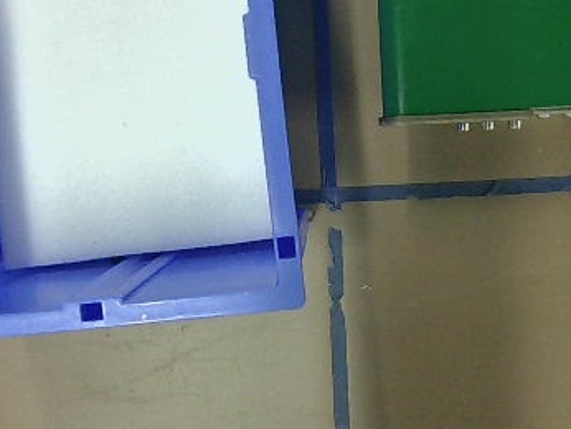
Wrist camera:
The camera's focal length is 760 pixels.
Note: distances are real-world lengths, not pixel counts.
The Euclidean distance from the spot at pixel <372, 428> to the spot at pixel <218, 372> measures 107 millimeters.
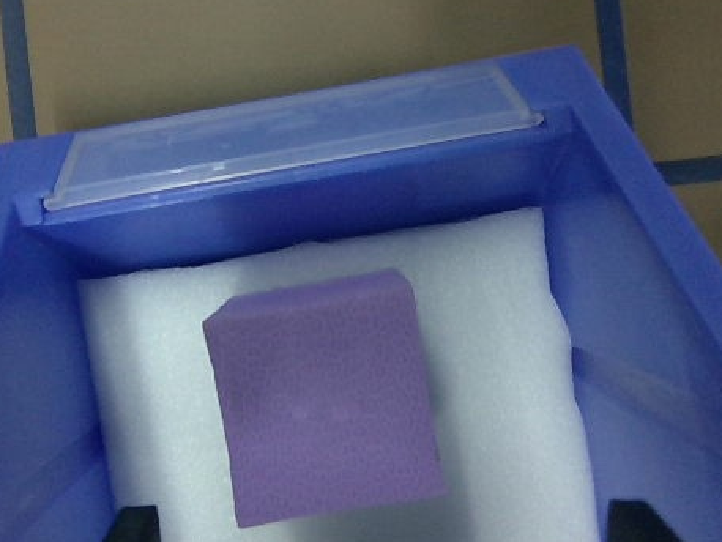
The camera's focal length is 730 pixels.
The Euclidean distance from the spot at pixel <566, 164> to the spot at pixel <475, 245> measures 44 millimeters.
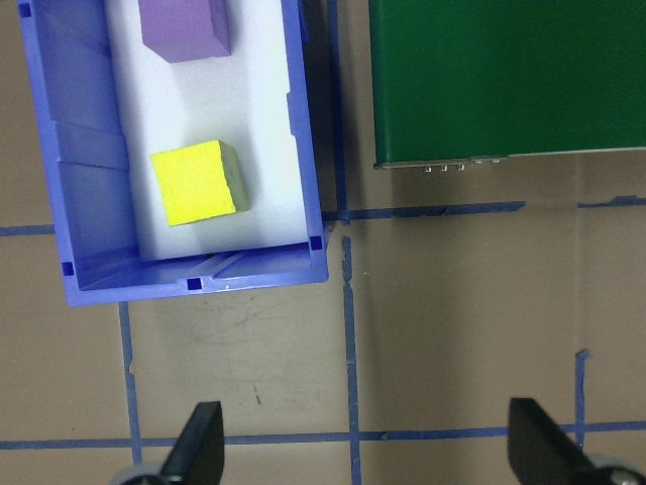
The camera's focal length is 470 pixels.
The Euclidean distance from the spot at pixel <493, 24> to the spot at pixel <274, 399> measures 418 millimeters.
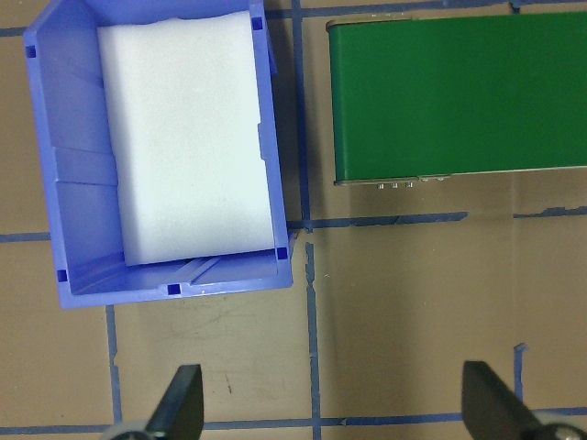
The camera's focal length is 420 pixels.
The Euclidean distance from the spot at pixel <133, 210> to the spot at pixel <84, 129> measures 94 millimeters.
